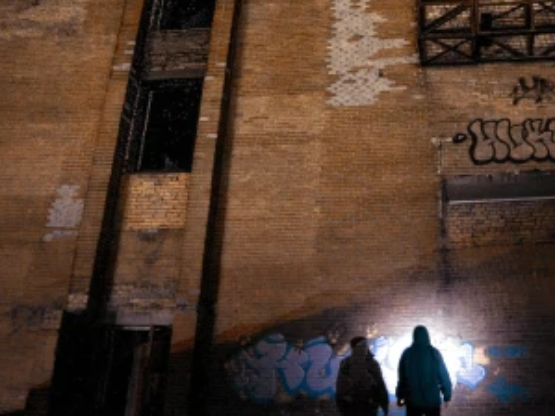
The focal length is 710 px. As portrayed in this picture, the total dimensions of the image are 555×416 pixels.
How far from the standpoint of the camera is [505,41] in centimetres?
1230

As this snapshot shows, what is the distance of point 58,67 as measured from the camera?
14254mm

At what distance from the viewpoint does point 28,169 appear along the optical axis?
1365cm

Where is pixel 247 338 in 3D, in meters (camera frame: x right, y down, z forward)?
(-0.43, 2.06, 12.04)

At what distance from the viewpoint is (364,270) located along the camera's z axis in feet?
38.6

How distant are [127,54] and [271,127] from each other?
3.22m

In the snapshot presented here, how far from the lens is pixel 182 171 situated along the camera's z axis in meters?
13.1

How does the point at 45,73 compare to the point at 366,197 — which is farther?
the point at 45,73

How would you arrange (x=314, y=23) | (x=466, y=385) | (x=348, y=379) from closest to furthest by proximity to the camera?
(x=348, y=379)
(x=466, y=385)
(x=314, y=23)

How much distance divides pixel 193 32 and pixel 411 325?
7.08 m

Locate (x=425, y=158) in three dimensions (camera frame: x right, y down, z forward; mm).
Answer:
(2576, -849, 12012)

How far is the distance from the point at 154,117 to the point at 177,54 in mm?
1493

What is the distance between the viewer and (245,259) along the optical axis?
12399 mm

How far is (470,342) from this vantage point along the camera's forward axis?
11.0 meters

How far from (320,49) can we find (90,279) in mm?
5702

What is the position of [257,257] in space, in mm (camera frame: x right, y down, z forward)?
(-304, 789, 12337)

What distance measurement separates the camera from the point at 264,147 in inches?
506

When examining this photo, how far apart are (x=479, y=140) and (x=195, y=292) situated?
5354 mm

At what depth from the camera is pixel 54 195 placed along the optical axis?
1333 cm

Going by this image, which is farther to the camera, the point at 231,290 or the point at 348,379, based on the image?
the point at 231,290

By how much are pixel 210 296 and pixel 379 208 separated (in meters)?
3.15

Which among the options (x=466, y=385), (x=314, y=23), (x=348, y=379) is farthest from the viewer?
(x=314, y=23)

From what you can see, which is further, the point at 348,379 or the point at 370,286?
the point at 370,286
